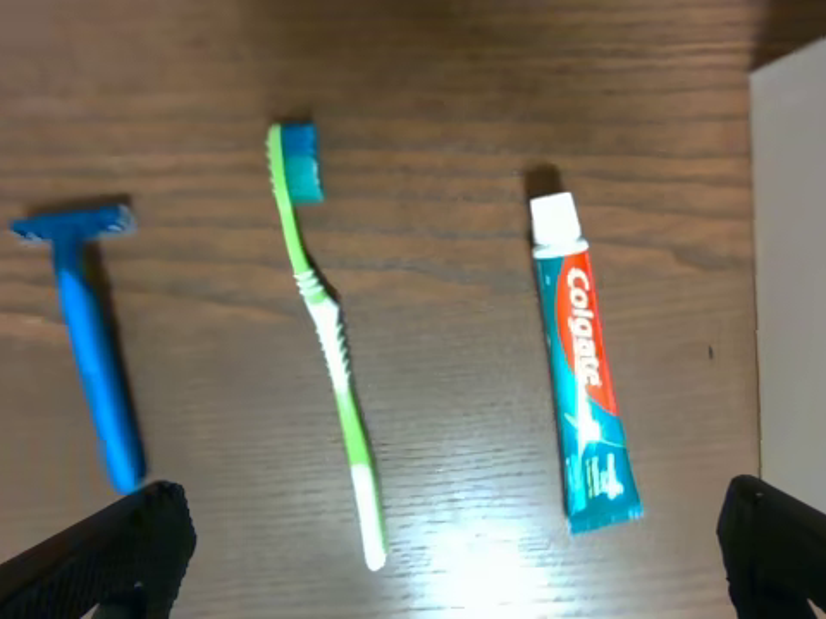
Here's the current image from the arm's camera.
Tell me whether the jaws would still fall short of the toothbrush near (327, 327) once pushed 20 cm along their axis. no
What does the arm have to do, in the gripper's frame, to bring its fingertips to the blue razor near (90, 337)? It's 13.2 cm left, 3.0 cm down and 11.3 cm forward in the gripper's frame.
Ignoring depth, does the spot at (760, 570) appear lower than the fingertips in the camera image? Yes.
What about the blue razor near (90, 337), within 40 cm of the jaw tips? yes
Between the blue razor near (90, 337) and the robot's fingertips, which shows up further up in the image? The blue razor near (90, 337) is further up in the image.
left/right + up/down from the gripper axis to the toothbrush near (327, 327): Aligning the claw with the toothbrush near (327, 327) in the gripper frame takes 4.4 cm left and 3.1 cm down.
